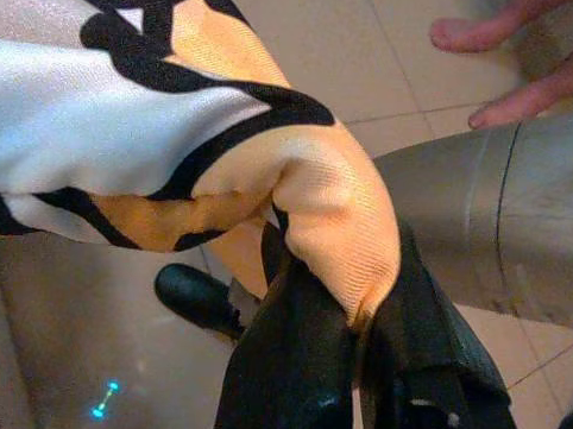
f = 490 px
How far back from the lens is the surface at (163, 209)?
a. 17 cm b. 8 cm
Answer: b. 8 cm
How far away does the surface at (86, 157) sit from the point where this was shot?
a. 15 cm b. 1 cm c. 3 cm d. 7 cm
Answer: d. 7 cm
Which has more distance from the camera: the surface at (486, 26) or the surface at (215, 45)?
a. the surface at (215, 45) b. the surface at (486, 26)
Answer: b. the surface at (486, 26)
